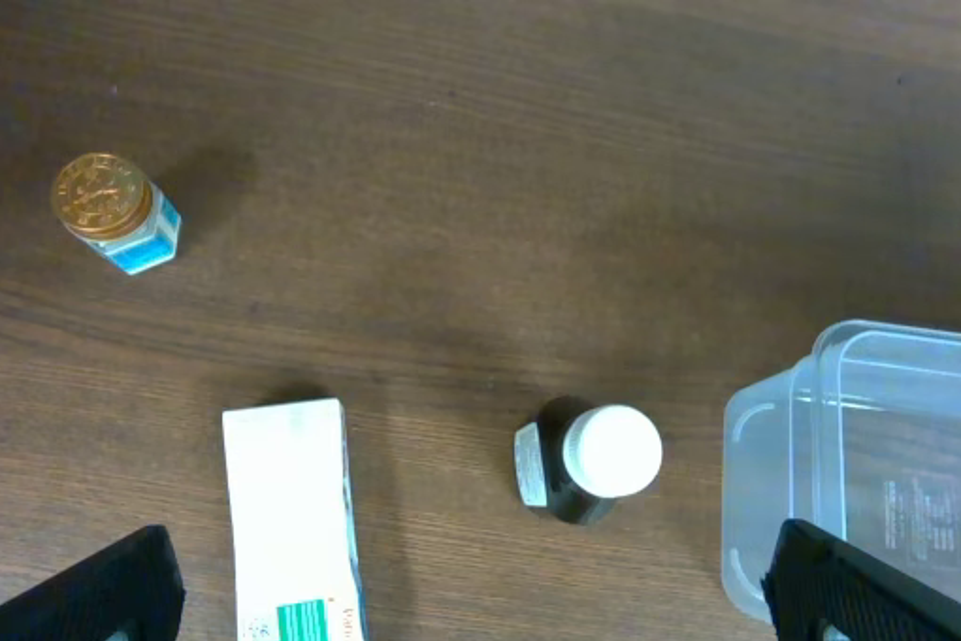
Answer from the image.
Query: I'm wondering whether the small gold-capped jar is less wide than 0.026 metres.
1) No 2) Yes
Result: 1) No
Query: Which object has the greater depth, the dark bottle or the small gold-capped jar?
1) the small gold-capped jar 2) the dark bottle
Result: 1) the small gold-capped jar
